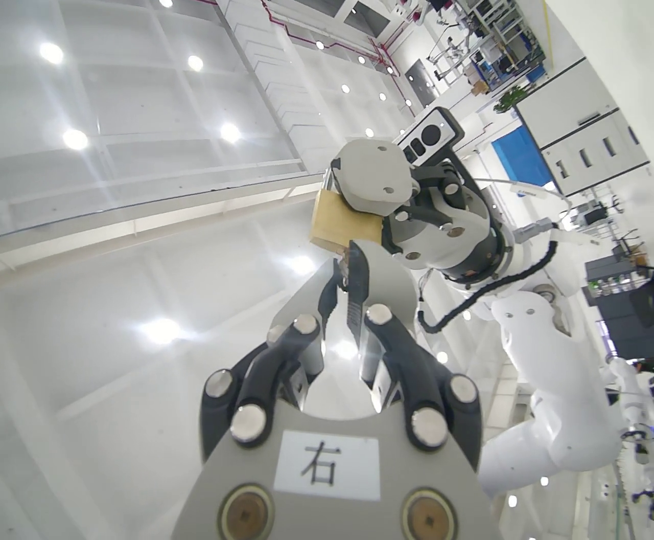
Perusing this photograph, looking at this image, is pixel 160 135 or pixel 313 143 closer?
pixel 160 135

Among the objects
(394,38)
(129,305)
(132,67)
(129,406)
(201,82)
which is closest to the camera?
(129,406)

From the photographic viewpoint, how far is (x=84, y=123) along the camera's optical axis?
84.64 inches

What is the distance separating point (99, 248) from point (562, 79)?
353.9 cm

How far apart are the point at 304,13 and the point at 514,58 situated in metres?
4.069

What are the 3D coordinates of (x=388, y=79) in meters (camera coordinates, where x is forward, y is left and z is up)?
(5.702, -1.412, 4.247)

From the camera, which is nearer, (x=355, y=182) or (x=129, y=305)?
(x=355, y=182)

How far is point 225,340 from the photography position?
7.399 ft

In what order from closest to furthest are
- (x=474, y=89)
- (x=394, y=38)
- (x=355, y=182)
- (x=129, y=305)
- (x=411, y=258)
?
(x=355, y=182) → (x=411, y=258) → (x=129, y=305) → (x=474, y=89) → (x=394, y=38)

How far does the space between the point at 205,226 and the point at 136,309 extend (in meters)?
1.011

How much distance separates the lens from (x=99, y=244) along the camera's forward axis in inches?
76.40

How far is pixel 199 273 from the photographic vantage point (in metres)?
2.392

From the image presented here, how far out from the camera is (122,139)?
2343 millimetres

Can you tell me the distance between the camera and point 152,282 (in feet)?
6.946

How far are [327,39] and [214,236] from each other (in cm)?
517.4

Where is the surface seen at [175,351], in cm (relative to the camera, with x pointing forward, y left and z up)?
(201.3, 130.2, -79.5)

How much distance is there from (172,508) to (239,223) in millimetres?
2582

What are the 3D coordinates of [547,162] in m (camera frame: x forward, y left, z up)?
(1.512, -1.417, 0.610)

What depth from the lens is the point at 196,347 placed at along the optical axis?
2098 mm

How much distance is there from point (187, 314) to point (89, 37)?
320.8 centimetres

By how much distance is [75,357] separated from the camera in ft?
5.374

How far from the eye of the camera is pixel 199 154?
281.1cm

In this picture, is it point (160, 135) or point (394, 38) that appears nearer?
point (160, 135)
